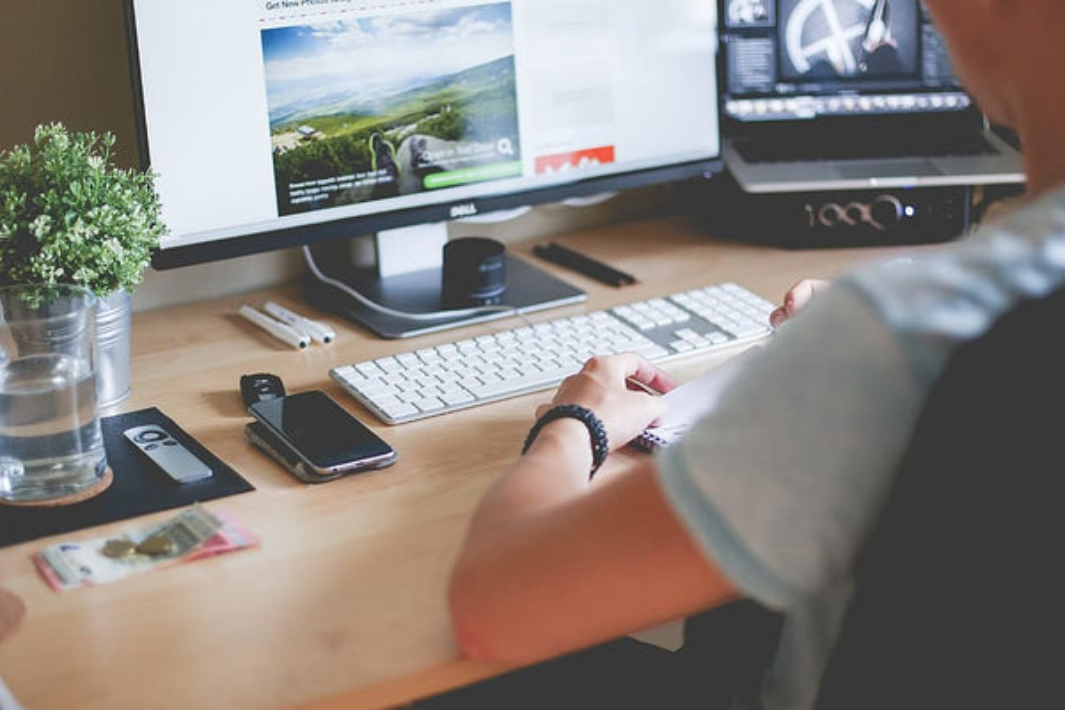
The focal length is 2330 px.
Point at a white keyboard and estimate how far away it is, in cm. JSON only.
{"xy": [552, 352], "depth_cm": 206.0}
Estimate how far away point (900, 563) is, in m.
1.467
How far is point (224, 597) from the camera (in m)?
1.675
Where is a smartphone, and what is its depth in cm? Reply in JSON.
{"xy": [316, 437], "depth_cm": 187.4}
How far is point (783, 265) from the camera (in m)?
2.296
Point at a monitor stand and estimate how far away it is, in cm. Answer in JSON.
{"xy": [425, 288], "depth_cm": 223.0}
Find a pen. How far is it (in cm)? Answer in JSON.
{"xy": [583, 265], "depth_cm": 231.4}
